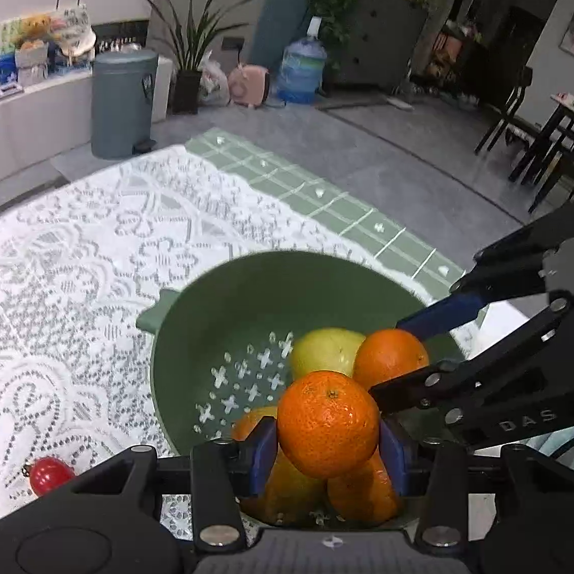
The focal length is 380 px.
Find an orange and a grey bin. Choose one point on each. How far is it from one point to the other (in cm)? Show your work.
Orange: pixel (328, 419), depth ≈ 13.7 cm
Grey bin: pixel (122, 75), depth ≈ 91.0 cm
Gap in the image plane ≈ 115.5 cm
Depth gap = 91.0 - 13.7 = 77.3 cm
Total distance = √(gap in the image plane² + depth gap²) = √(115.5² + 77.3²) = 139.0 cm
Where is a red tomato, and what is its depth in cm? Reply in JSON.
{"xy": [46, 474], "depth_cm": 16.6}
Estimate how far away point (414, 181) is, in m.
1.695
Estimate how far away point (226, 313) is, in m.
0.254
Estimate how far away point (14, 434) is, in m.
0.189
